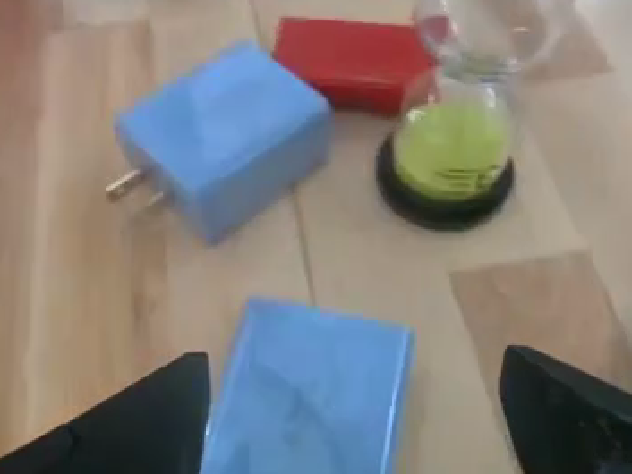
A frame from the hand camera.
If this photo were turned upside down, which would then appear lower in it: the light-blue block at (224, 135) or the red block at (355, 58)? the red block
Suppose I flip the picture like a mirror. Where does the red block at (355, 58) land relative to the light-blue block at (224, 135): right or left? left
